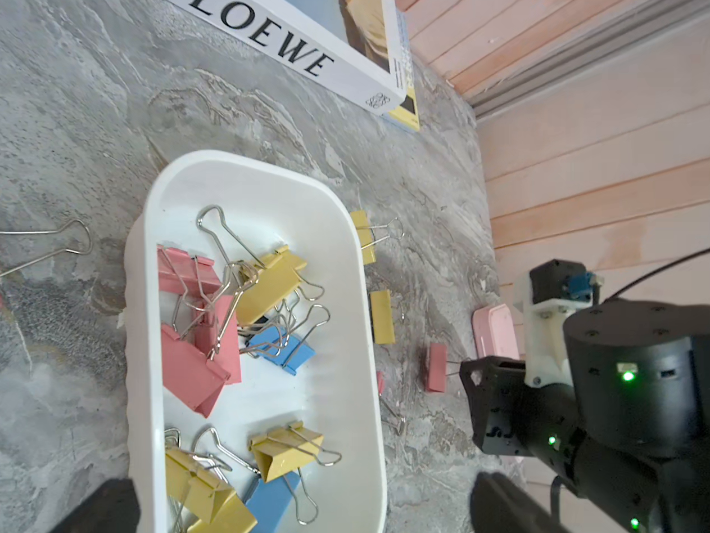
The binder clips at (x=194, y=366) lies to the gripper's left.
The remaining forward travel before the fingers are even with the binder clips at (x=194, y=366) is 10.0 centimetres.
